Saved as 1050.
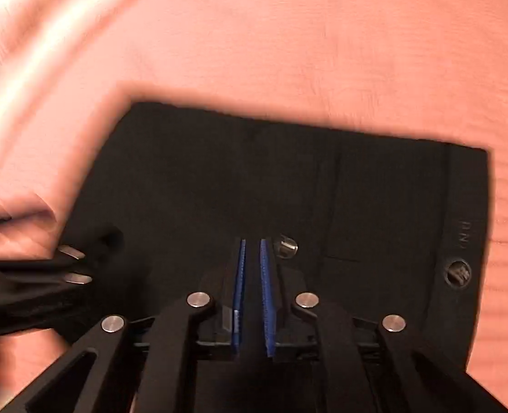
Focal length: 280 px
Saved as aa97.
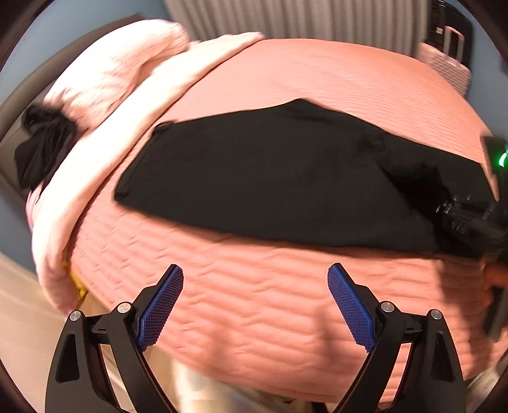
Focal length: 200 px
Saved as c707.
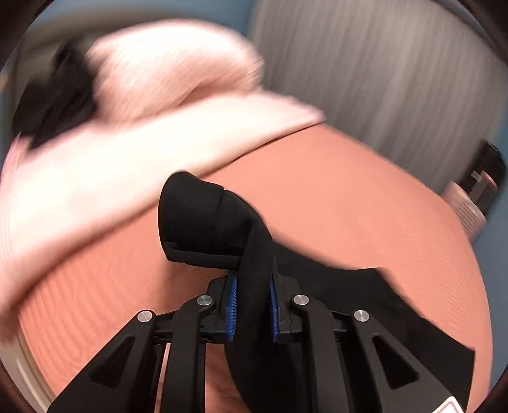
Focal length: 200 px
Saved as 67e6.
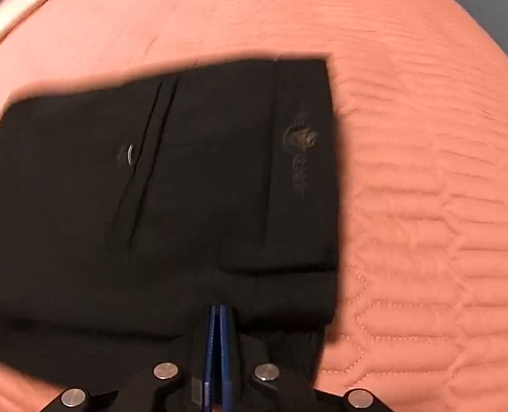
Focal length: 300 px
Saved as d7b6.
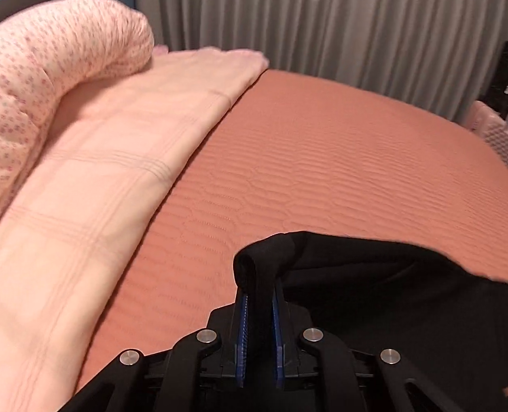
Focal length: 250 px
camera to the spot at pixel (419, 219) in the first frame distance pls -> 12.9 cm
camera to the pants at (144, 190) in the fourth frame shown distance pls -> 14.6 cm
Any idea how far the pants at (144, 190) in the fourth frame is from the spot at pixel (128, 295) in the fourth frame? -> 5.5 cm
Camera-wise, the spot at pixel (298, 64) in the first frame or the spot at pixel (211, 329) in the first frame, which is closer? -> The spot at pixel (211, 329) in the first frame
